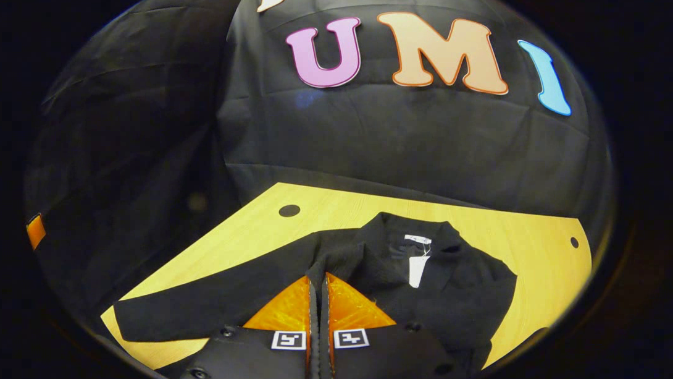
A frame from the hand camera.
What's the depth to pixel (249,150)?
90.6 cm
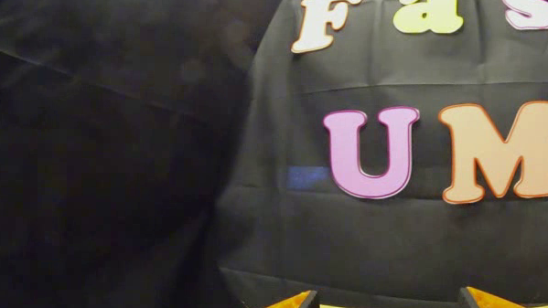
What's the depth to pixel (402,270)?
69.6 cm
